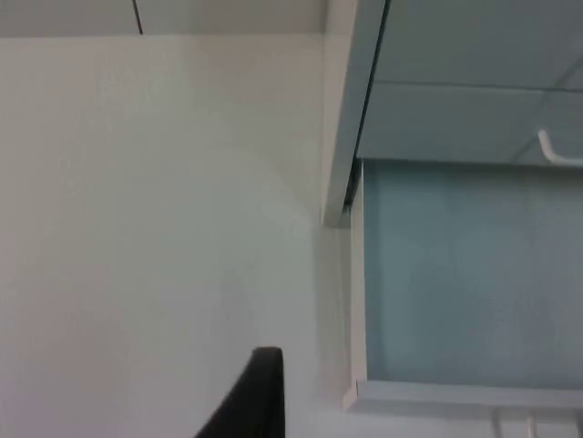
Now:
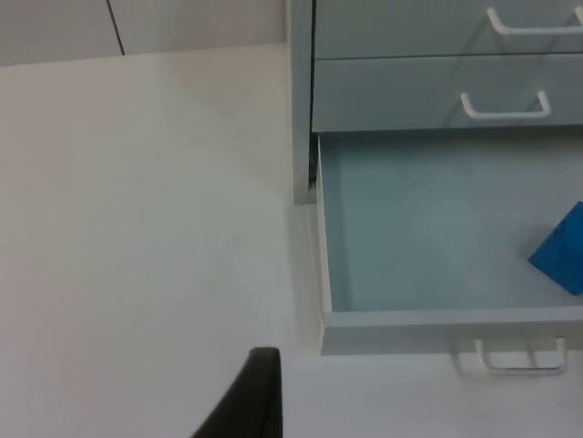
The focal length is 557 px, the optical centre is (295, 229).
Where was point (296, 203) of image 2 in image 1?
[327, 224]
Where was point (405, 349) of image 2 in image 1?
[442, 418]
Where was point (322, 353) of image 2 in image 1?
[347, 411]
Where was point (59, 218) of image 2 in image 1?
[61, 221]
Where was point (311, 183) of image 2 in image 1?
[346, 207]
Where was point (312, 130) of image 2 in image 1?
[357, 154]
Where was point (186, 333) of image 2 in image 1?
[193, 373]
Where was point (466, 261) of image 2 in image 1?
[516, 315]
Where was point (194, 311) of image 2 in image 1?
[204, 347]
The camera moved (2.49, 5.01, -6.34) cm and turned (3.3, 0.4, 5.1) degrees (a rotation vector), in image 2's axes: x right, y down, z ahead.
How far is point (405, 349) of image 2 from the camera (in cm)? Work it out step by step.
Match in image 1: (442, 418)
Lens distortion: small
Without the rotation = (442, 418) rotated by (-3.3, -0.4, -5.1) degrees = (459, 440)
Parallax in y = 440 - 349 = 91 px
Pixels from centre = 440 - 229 = 211 px
Depth = (focal length * move down - pixels from centre * move ahead) / parallax = (557 * 5.01 - 211 * (-6.34)) / 91 = (2790.57 - (-1337.74)) / 91 = 4128.31 / 91 = 45.4 cm
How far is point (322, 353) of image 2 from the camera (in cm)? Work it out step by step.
Match in image 1: (347, 411)
Lens distortion: small
Without the rotation = (347, 411) rotated by (-3.3, -0.4, -5.1) degrees = (362, 442)
Parallax in y = 442 - 353 = 89 px
Pixels from centre = 442 - 229 = 213 px
Depth = (focal length * move down - pixels from centre * move ahead) / parallax = (557 * 5.01 - 213 * (-6.34)) / 89 = (2790.57 - (-1350.42)) / 89 = 4140.99 / 89 = 46.5 cm
